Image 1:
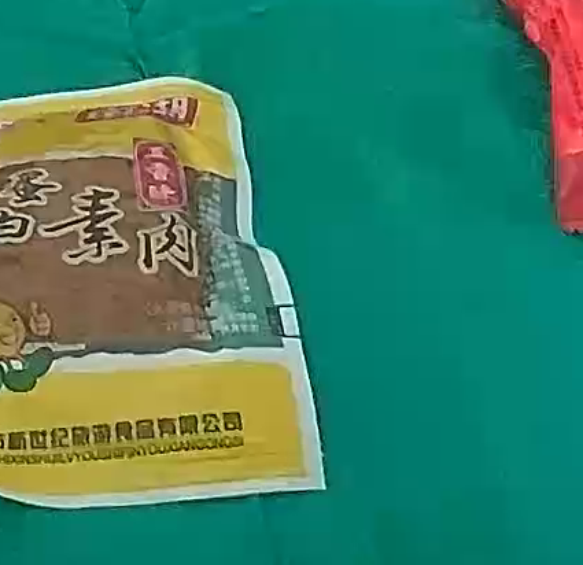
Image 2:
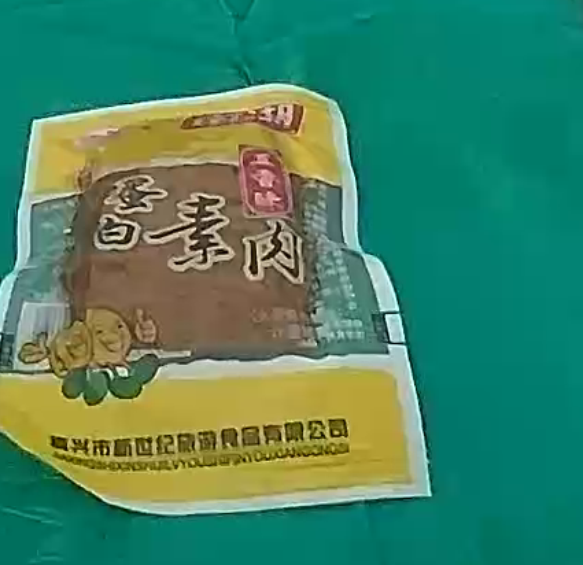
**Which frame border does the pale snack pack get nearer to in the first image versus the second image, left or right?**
left

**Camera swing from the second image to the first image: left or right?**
right

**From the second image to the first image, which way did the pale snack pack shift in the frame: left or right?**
left

